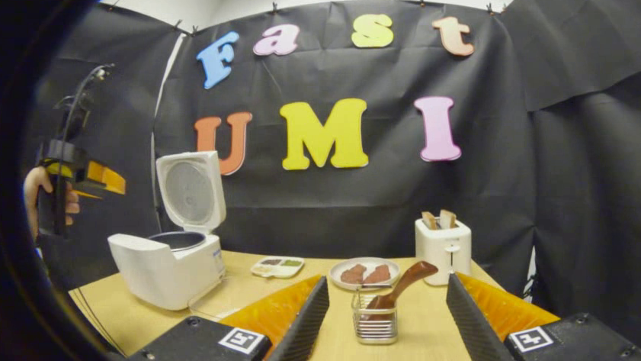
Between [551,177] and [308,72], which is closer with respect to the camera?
[551,177]

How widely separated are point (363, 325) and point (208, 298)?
0.41m

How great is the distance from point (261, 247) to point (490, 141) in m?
1.09

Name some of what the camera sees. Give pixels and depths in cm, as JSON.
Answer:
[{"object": "chopstick holder", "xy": [375, 319], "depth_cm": 36.0}, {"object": "wooden spoon", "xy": [402, 285], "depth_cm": 35.6}]

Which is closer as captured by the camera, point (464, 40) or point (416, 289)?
point (416, 289)

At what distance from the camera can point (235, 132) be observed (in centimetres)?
106.0

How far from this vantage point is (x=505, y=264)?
0.78 m

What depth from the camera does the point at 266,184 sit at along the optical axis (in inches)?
40.38

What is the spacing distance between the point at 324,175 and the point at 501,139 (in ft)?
2.49

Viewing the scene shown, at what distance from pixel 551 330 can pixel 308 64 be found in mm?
1183

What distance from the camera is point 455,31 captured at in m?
0.87

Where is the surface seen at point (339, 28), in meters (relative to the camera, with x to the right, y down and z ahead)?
(0.039, -0.838, 1.001)

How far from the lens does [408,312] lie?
0.44 m

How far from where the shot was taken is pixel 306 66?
3.332ft

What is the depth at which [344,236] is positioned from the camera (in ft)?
3.19

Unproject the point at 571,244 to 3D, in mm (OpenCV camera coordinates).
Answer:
(854, 268, 498)

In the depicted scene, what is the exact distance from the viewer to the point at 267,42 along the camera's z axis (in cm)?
105.9

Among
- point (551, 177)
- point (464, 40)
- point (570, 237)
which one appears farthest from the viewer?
point (464, 40)
